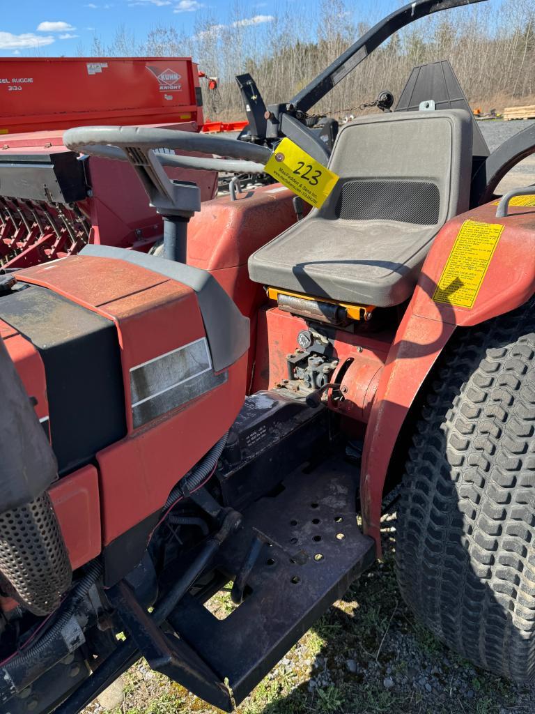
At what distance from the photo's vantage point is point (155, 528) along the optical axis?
3.93 ft

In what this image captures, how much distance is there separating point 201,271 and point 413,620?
1.37 meters

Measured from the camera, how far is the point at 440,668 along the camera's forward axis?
64.4 inches

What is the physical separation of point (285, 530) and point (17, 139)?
3.69 m

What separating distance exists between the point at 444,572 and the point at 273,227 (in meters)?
1.35

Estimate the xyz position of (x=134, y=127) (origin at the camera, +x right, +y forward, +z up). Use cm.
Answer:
(-23, 96, 40)

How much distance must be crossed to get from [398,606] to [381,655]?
0.18 metres

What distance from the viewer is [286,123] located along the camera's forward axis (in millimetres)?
2275

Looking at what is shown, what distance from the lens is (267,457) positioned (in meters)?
1.62

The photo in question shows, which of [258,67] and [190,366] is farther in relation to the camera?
[258,67]

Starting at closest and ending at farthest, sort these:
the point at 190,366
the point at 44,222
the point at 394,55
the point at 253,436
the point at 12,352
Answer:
the point at 12,352
the point at 190,366
the point at 253,436
the point at 44,222
the point at 394,55

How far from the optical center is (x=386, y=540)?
81.0 inches

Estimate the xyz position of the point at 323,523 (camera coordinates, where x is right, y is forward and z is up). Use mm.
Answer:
(163, 1582, -482)

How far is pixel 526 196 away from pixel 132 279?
1.27 m

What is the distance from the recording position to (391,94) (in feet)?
8.00

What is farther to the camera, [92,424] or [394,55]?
[394,55]

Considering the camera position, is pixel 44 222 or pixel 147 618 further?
pixel 44 222

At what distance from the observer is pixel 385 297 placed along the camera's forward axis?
143 cm

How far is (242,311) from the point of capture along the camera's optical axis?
207 centimetres

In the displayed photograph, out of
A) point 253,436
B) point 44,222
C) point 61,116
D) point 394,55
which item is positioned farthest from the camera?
point 394,55

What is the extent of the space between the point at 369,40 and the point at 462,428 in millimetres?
1730

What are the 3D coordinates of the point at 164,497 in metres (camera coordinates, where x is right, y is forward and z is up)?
(-0.21, 1.11, -0.29)

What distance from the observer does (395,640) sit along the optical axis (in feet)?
5.66
